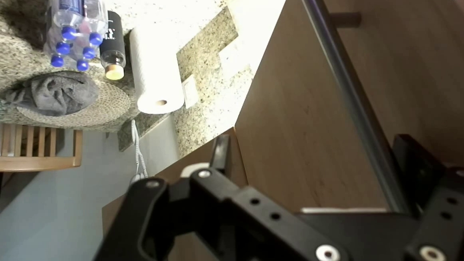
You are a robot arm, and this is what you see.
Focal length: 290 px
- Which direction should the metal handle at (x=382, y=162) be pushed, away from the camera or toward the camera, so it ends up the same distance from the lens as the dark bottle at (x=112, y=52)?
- Away from the camera
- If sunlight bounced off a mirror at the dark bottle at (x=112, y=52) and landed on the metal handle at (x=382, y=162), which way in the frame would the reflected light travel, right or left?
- Right
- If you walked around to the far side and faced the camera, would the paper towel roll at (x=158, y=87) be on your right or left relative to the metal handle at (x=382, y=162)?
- Right
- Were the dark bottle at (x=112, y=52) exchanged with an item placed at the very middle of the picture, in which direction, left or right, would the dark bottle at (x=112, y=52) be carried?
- Right
